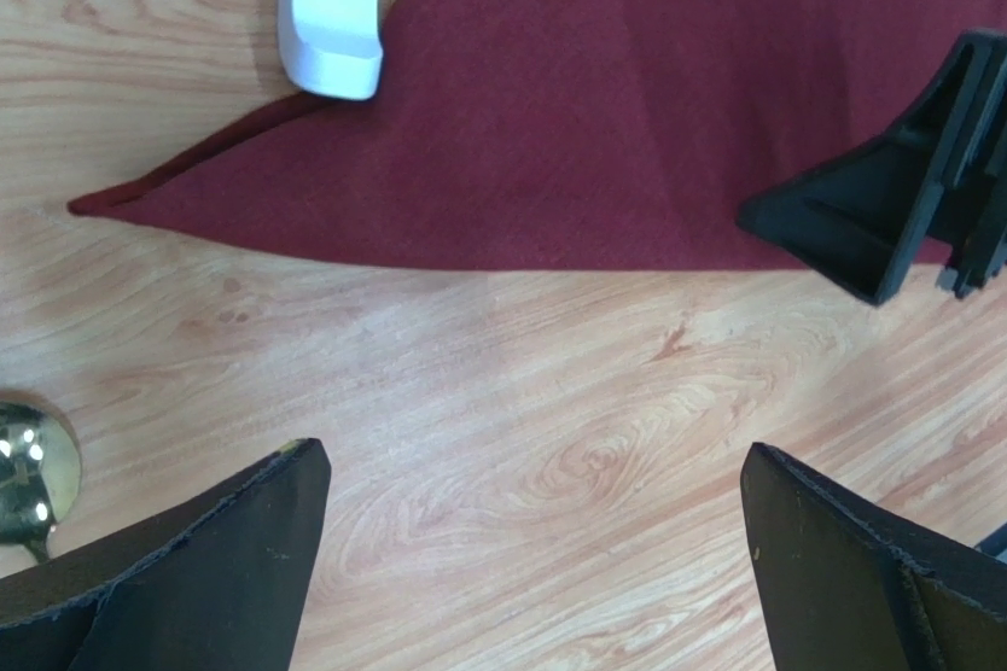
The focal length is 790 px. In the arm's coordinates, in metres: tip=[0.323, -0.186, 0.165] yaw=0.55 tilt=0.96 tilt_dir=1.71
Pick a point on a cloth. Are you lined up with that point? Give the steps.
Cloth: at (636, 65)
Spot straight below the gripper: (321, 405)
Error right in the image: about 0.135 m
Error up in the image: about 0.145 m
Image right, in the arm's axes = (cos(yaw), sin(yaw)) = (cos(0.55), sin(0.55)) = (0.853, 0.523)
Image up, in the arm's axes = (-sin(yaw), cos(yaw)) = (-0.523, 0.853)
Move = error right * image right + error up * image up = 0.135 * (0.853, 0.523) + 0.145 * (-0.523, 0.853) = (0.039, 0.194) m
Target = tip + move = (0.323, -0.186) + (0.039, 0.194) = (0.362, 0.008) m
Distance to move = sqrt(0.039^2 + 0.194^2) = 0.198 m
Lined up (within 0.02 m)? 0.198 >= 0.02, so no
